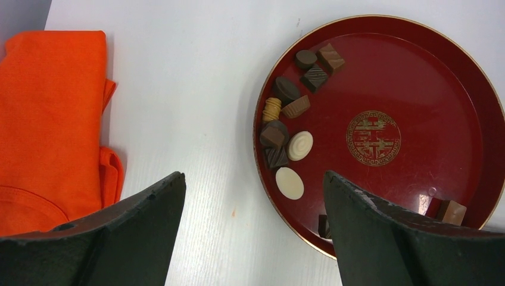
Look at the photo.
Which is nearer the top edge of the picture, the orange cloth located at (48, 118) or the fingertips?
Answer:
the orange cloth located at (48, 118)
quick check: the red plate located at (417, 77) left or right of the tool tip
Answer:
right
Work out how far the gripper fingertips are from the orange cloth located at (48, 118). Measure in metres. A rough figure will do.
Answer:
0.29 metres
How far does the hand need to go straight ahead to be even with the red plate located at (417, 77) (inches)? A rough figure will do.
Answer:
8 inches
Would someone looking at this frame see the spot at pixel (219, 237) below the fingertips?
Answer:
yes
